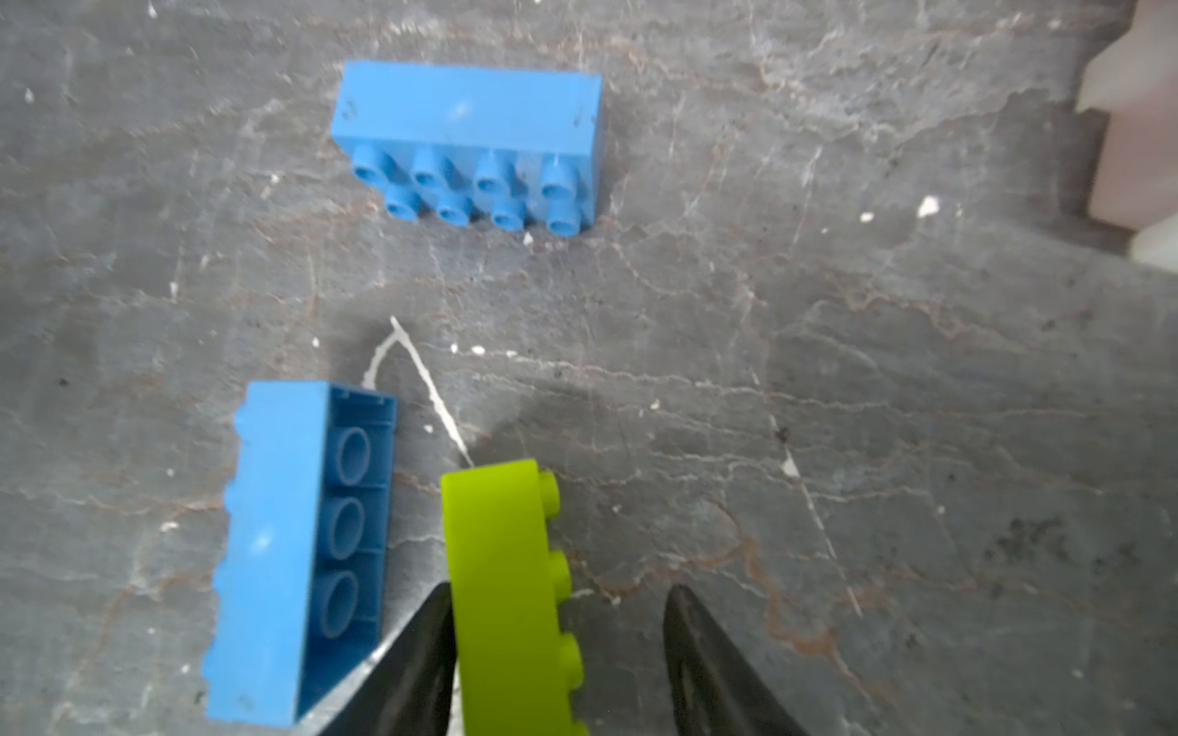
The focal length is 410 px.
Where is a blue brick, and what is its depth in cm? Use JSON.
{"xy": [300, 571], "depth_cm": 8.4}
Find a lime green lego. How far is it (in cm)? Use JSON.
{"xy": [521, 668], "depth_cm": 7.8}
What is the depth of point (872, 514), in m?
0.104
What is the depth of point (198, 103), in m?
0.143
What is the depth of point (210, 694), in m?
0.082
